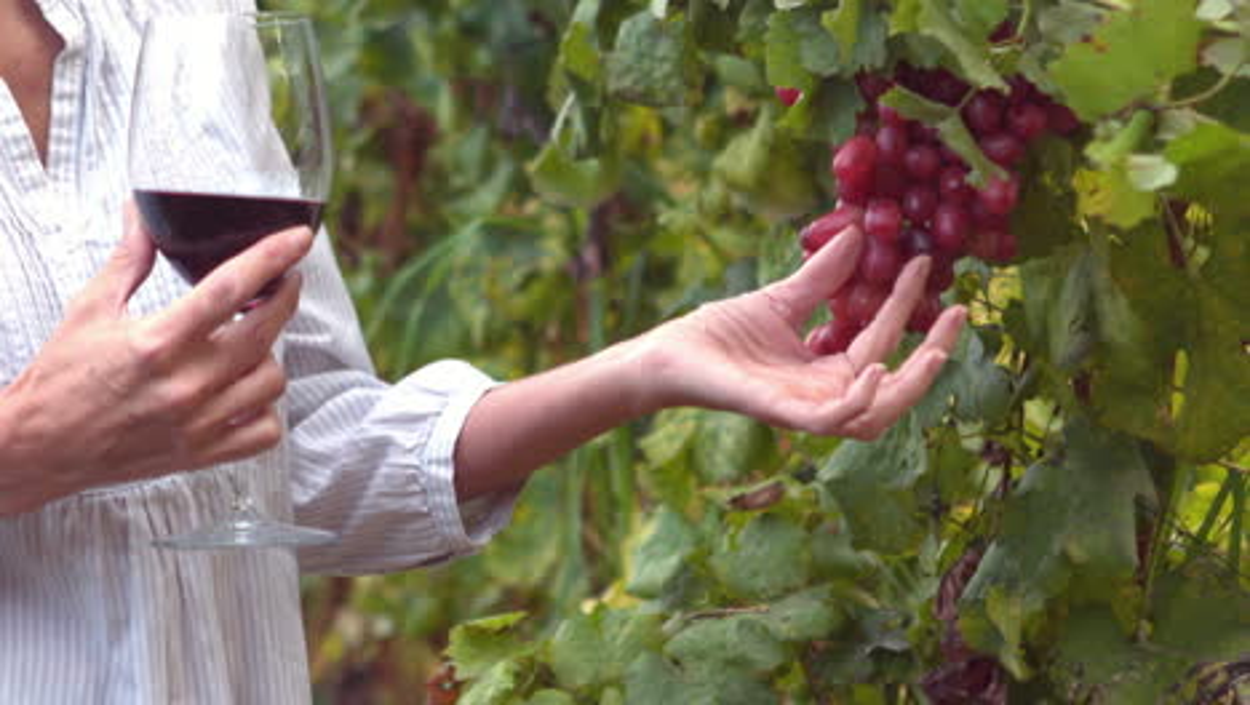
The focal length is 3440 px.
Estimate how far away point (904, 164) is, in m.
1.434
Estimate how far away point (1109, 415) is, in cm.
150.6
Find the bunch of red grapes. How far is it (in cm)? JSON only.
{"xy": [925, 193], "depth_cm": 142.8}
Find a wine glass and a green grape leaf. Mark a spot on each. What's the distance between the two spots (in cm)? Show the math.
Wine glass: pixel (231, 169), depth ≈ 146.1 cm
Green grape leaf: pixel (1061, 527), depth ≈ 154.4 cm
Gap in the image plane ≈ 39.6 cm
Depth gap = 154.4 - 146.1 = 8.3 cm
Total distance = √(gap in the image plane² + depth gap²) = √(39.6² + 8.3²) = 40.5 cm
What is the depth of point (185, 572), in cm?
158.3
